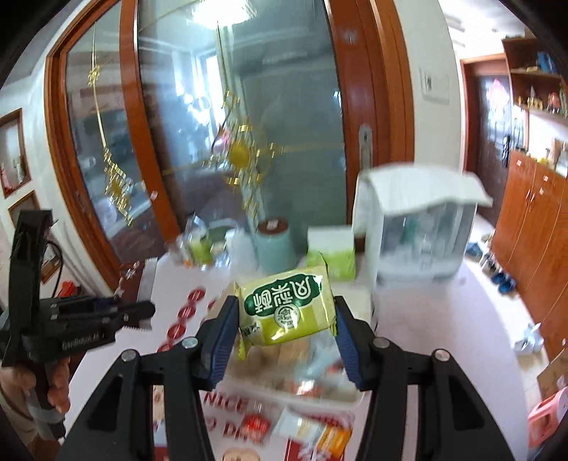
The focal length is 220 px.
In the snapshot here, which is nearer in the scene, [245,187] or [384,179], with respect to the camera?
[384,179]

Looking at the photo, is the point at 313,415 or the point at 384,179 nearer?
the point at 313,415

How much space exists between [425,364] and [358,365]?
0.028 meters

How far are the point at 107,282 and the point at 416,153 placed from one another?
172.3cm

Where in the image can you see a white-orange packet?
[320,434]

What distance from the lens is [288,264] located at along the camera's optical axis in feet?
2.045

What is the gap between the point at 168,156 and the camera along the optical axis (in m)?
0.606

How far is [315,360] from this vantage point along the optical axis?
328 mm

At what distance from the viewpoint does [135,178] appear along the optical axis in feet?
2.325

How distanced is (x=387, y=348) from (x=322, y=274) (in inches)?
2.20

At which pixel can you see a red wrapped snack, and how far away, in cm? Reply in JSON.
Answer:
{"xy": [256, 424], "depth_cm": 26.2}

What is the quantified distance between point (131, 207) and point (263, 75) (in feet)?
2.542

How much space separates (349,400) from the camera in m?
0.296

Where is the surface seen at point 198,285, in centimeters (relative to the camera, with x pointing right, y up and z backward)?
(-26.7, -12.9, -62.6)

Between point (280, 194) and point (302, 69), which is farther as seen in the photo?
point (280, 194)

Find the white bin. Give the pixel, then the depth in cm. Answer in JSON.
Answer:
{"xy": [320, 394], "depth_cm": 26.3}

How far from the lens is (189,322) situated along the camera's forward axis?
0.502 m

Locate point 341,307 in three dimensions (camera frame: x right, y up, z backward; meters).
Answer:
(0.028, -0.031, -0.102)

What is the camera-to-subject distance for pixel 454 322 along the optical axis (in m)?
0.373

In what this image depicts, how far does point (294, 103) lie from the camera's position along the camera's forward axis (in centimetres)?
48.0
